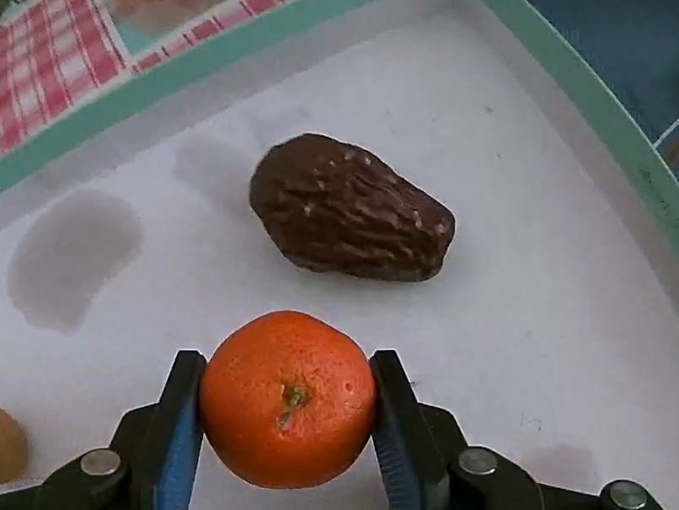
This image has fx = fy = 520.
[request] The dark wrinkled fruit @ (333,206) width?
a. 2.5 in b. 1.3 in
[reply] b
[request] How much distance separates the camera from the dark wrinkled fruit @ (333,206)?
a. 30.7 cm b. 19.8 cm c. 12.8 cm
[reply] c
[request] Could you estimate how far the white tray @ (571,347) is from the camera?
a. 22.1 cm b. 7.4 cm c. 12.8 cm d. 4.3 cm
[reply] c
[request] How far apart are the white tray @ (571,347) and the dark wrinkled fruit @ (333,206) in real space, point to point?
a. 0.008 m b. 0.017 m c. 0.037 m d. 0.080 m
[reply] d
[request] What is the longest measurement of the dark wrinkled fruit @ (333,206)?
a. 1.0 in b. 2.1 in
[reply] b
